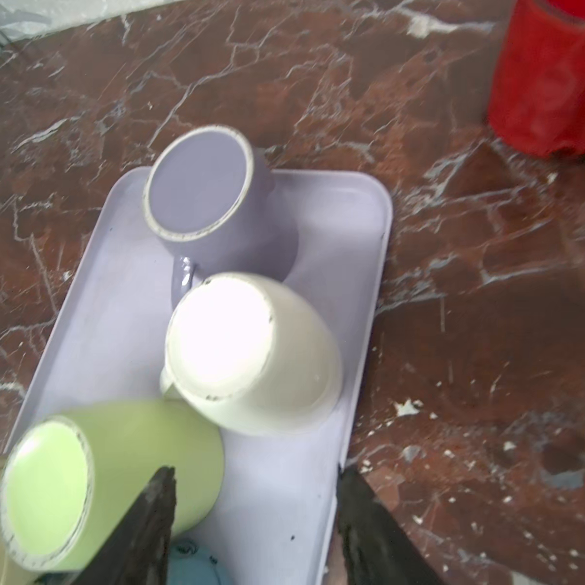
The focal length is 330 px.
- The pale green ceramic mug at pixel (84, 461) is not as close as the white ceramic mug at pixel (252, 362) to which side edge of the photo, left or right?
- right
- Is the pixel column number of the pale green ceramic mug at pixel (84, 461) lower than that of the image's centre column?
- yes
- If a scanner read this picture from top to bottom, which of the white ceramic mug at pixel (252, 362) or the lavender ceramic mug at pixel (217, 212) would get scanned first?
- the lavender ceramic mug
